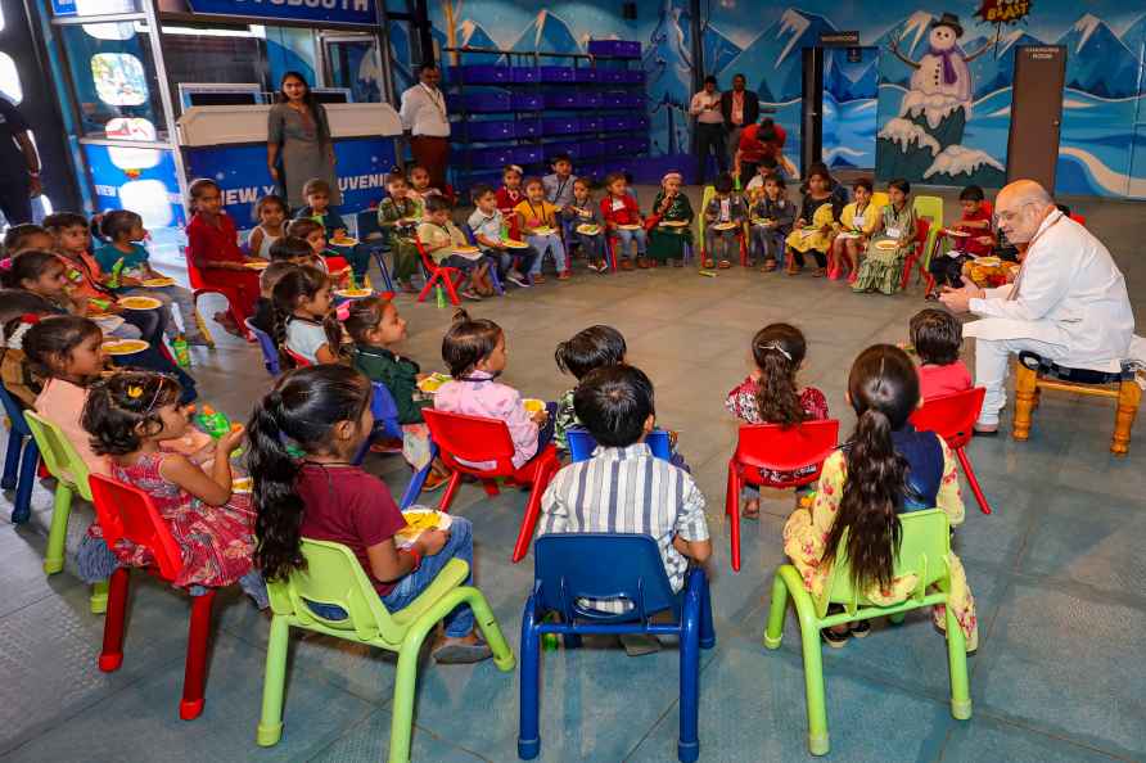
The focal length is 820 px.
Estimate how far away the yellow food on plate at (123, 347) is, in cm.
379.9
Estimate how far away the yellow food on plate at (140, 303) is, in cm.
466.0
